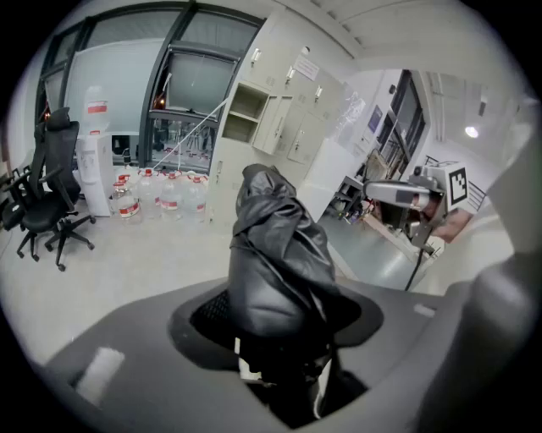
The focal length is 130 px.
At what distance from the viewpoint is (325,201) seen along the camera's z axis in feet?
5.025

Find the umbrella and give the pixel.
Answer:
(275,254)

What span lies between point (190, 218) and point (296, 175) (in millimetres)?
1247

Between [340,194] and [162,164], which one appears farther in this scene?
[340,194]

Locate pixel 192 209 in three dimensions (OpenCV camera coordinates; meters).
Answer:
(-0.857, -0.069, 1.244)

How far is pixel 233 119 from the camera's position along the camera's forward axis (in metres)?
1.050

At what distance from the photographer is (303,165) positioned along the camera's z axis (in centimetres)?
119.5

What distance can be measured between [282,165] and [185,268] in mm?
1249

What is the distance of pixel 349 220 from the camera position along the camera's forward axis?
2375mm

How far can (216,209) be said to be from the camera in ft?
3.811

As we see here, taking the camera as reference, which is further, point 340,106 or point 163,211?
point 163,211

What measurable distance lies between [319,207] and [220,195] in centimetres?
116.9

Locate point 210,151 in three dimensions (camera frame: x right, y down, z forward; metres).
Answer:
(-1.015, -1.052, 1.848)

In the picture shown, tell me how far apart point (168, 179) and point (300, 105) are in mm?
1364

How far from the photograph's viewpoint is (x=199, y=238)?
1183mm

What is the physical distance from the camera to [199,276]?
921 mm

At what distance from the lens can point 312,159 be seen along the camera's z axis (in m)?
1.186

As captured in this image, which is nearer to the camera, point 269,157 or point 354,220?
point 269,157
